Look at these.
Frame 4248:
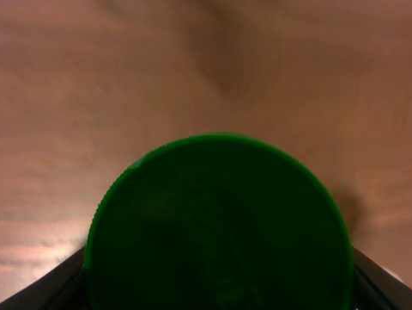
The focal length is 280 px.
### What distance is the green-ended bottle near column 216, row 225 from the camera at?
79 mm.

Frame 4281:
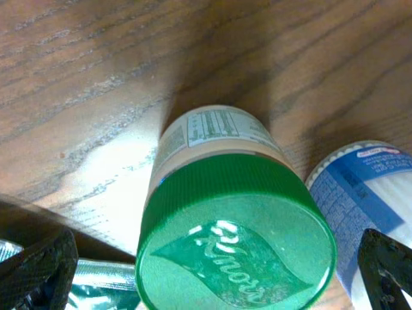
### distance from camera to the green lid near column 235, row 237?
86 mm.

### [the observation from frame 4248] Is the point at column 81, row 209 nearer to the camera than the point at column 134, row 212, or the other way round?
The point at column 134, row 212.

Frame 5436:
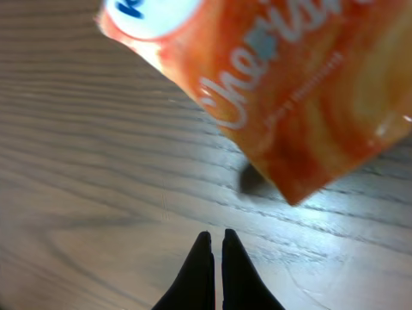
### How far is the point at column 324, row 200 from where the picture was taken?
96 mm.

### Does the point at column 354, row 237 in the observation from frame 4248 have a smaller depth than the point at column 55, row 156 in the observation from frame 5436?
No.

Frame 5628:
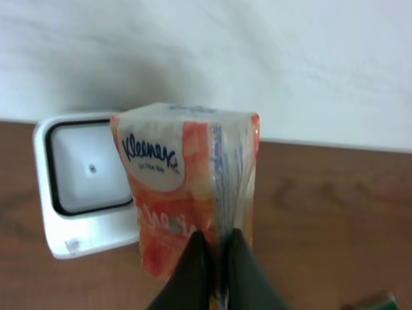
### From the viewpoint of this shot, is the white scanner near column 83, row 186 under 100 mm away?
No.

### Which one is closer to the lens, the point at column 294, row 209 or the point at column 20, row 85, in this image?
The point at column 20, row 85.

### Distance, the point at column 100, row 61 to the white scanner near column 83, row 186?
113 mm.

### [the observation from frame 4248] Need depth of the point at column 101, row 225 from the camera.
77 mm.

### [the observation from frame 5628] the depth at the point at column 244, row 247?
77 mm.

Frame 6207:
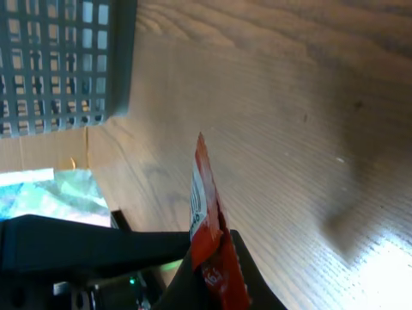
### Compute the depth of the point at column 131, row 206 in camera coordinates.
563 mm.

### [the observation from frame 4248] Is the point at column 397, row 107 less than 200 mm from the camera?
No.

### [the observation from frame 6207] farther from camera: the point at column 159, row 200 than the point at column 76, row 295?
Yes.

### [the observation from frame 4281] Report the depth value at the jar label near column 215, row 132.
117 mm.

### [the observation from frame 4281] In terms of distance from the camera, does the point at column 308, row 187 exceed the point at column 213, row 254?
Yes.

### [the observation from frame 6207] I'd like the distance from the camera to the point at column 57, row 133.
865 mm.

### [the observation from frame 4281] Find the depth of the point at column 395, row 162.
139 mm.

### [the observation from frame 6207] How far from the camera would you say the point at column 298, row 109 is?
197 mm.

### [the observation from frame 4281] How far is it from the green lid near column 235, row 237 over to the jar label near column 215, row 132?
47 mm.

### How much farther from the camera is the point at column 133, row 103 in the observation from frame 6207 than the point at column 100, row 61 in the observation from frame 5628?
242 mm.

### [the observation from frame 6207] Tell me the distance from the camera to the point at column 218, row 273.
68 mm.

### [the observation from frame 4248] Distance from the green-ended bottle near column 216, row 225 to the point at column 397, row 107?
362 mm.

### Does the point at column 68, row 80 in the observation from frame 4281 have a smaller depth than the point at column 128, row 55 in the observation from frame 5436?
No.

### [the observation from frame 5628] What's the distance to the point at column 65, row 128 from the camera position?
251 mm.

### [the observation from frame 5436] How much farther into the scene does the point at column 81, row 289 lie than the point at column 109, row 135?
76 mm.

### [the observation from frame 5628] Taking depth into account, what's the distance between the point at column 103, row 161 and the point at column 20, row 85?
112 mm.

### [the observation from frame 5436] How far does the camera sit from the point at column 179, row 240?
136 mm.

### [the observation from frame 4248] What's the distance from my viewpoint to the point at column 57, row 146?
275 mm.

